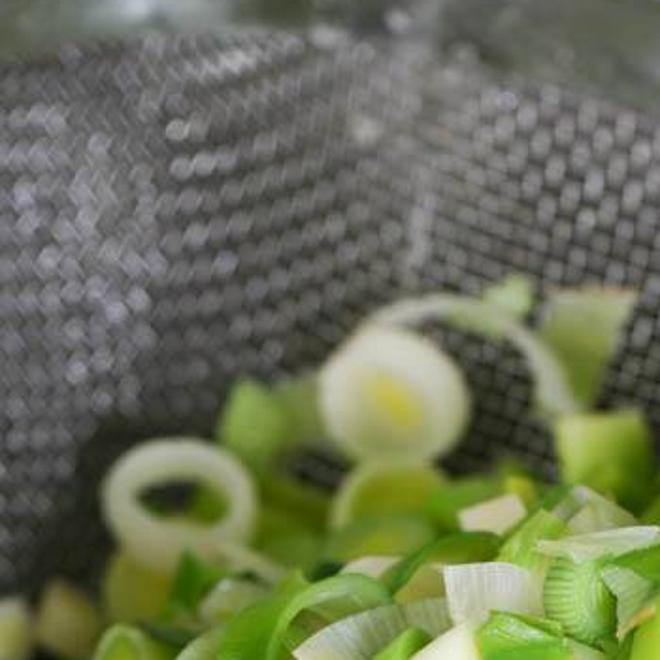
The camera sees the point at (400, 195) at a depth of 47.1 centimeters.
The white leek slice at pixel (496, 332) sits 46.5 centimeters from the camera.
From the viewpoint of this photo, the point at (68, 53) is 44.9 centimeters away.
From the viewpoint of this photo, the point at (55, 508) is 45.6 centimeters away.
In this image, the depth of the point at (270, 470) is roughly 46.9 centimeters.
Measured in 3D, the distance from the point at (68, 53) to the white leek slice at pixel (496, 332) is 7.2 centimeters.
The Euclidean distance from the point at (270, 470) to the point at (55, 508) measures 3.3 centimeters.
